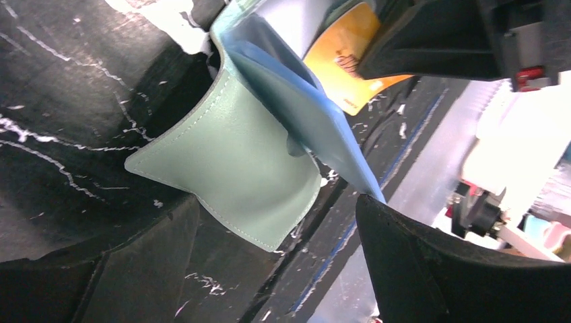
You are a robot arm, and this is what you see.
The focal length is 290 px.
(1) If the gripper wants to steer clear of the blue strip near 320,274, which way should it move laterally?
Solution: left
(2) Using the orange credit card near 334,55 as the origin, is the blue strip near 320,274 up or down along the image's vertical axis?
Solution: down
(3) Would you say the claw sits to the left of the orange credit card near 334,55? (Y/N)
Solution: Y
